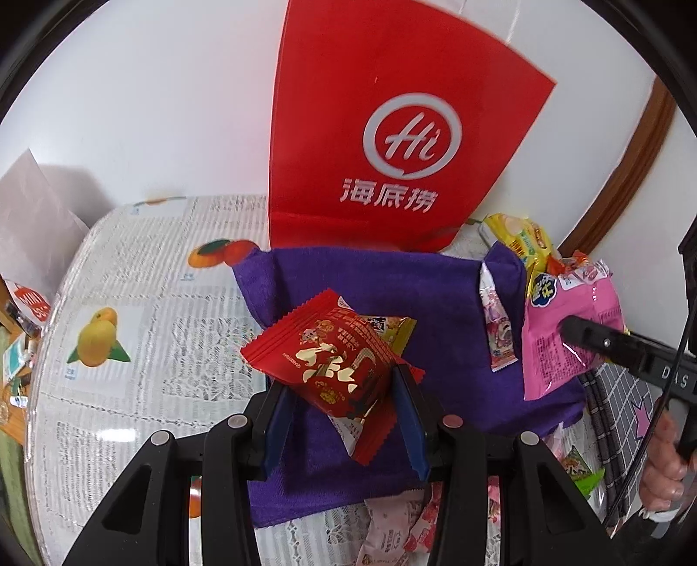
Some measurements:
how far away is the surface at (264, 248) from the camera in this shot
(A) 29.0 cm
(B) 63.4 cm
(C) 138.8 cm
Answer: (A) 29.0 cm
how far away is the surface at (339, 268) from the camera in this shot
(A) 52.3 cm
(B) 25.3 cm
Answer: (B) 25.3 cm
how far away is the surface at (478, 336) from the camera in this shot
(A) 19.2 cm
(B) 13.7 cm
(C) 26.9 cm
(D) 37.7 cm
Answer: (C) 26.9 cm
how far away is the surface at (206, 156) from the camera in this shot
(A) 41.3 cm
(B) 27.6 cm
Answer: (B) 27.6 cm
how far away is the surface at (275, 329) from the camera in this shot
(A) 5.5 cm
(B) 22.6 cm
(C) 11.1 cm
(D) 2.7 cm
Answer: (C) 11.1 cm
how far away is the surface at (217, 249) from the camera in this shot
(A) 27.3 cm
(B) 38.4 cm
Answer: (A) 27.3 cm
